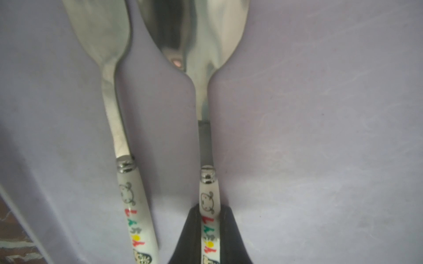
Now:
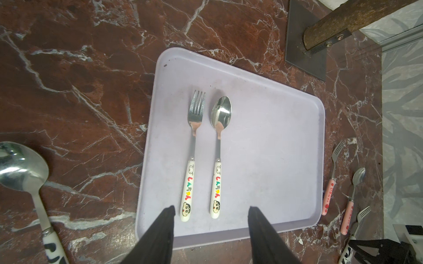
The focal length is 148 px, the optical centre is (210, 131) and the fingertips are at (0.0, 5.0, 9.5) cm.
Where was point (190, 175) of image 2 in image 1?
[127, 205]
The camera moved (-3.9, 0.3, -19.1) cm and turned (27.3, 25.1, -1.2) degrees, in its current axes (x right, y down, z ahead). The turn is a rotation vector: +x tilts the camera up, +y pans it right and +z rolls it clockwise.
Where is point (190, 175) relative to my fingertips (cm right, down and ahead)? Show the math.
Same point in image 1: (127, 205)
Lens distortion: small
Corrected for the turn = (127, 205) rotated by (-27.3, -25.1, 1.2) degrees = (-165, 479)
Parallax in x = -165 - 190 = -355 px
Pixels from centre = -165 - 210 = -375 px
Depth = (focal length * move right - pixels from centre * move ahead) / parallax = (148 * (-3.9) - (-375) * (-19.1)) / (-355) = (-577.2 - 7162.5) / (-355) = -7739.7 / (-355) = 21.8 cm
Right of the camera: about -3.0 cm
Down from the camera: about 6.1 cm
Offset = (right, down, depth) - fingertips = (-3.0, 6.1, 21.8) - (0.0, 5.0, 9.5) = (-3.0, 1.1, 12.3) cm
Between the fingers? no
